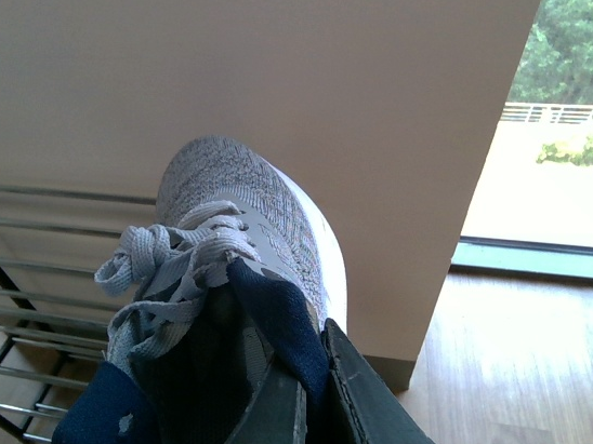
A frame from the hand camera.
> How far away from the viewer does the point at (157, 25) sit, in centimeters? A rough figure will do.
38
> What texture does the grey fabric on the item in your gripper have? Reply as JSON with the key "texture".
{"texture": "knit"}
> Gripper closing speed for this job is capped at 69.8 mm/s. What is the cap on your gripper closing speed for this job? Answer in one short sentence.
The gripper closing speed is capped at 69.8 mm/s.
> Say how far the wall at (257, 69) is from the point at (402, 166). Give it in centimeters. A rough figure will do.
17
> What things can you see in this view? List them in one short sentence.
I can see a grey sneaker with laces, a rack of metal bars, a beige wall, a wooden floor, and a window with greenery and a railing outside.
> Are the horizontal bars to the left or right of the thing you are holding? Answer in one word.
Left
